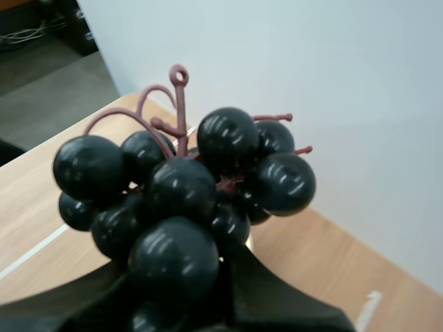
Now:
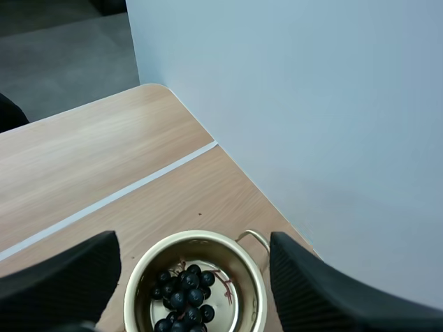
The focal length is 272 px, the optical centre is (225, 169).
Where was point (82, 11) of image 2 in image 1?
[63, 57]
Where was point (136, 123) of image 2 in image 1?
[122, 128]
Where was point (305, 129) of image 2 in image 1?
[251, 85]
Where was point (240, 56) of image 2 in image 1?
[187, 42]
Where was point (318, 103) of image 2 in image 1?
[251, 59]
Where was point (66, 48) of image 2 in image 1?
[55, 93]
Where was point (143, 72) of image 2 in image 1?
[121, 87]
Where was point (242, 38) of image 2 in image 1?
[184, 26]
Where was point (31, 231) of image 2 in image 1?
[49, 230]
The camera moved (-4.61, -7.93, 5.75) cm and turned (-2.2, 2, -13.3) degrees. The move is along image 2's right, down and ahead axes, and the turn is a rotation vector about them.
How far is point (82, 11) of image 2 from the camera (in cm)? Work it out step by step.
Match in image 1: (63, 57)
Lens distortion: small
With the camera's turn undone = (63, 57) rotated by (2.2, -2, 13.3) degrees = (79, 5)
Shift in y = 5 − 11 = -6 px, too small to triangulate
Depth ≈ 214.1 cm
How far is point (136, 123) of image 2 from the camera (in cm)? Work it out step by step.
Match in image 1: (122, 128)
Lens distortion: small
With the camera's turn undone = (122, 128) rotated by (2.2, -2, 13.3) degrees = (124, 92)
Shift in y = 92 − 123 = -31 px
Pixels from centre = 92 − 169 = -77 px
Depth = (focal length × move down − pixels from centre × move ahead) / shift = (272 × (-7.93) − (-77) × 5.75) / (-31) = (-2156.96 − (-442.75)) / (-31) = -1714.21 / (-31) = 55.3 cm
